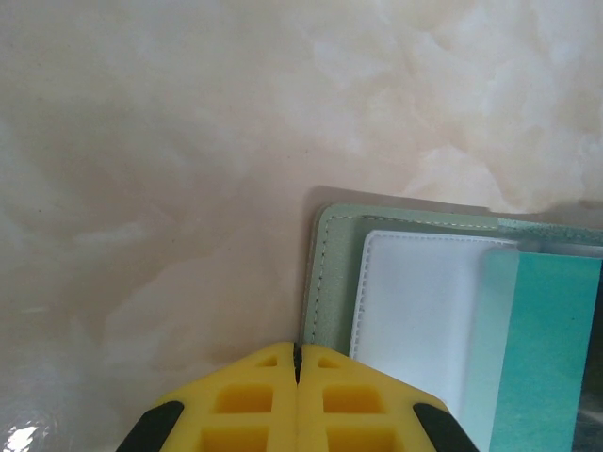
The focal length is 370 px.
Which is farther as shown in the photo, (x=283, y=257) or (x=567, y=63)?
(x=567, y=63)

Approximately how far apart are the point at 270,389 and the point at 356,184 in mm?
54

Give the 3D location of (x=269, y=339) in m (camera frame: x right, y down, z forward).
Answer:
(-0.006, 0.028, 0.094)

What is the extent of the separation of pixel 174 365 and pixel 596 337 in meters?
0.123

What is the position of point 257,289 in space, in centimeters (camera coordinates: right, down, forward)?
(-0.9, 1.5, 9.1)

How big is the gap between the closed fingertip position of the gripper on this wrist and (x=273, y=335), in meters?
0.010

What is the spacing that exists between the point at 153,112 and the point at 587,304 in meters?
0.131

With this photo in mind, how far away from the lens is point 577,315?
11.0 cm

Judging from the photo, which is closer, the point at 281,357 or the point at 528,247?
the point at 281,357

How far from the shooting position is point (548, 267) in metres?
0.107

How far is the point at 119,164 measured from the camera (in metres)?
0.078

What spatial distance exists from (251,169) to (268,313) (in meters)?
0.036

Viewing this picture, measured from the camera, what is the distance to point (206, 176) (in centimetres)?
8.4

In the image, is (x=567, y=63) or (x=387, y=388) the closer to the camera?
(x=387, y=388)

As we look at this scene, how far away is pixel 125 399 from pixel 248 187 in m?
0.056

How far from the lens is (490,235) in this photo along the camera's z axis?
0.362 ft

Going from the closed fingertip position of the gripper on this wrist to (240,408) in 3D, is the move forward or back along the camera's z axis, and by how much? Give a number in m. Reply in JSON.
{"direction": "back", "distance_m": 0.021}

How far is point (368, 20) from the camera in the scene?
91 millimetres

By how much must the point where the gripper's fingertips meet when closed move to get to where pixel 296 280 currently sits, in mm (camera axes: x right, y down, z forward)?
(-1, -21, 0)

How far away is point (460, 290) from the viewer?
0.107 meters

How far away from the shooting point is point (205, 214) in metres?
0.085

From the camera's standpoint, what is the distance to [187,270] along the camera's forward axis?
0.279 ft

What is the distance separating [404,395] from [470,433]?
0.066m

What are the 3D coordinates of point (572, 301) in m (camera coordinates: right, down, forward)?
(0.083, 0.022, 0.109)

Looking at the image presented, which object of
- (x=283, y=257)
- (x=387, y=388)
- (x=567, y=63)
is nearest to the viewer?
(x=387, y=388)

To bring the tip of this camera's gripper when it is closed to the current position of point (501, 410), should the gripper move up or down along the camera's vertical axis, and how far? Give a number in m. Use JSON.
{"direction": "down", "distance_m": 0.021}

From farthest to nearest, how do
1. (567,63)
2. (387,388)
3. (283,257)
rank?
(567,63)
(283,257)
(387,388)
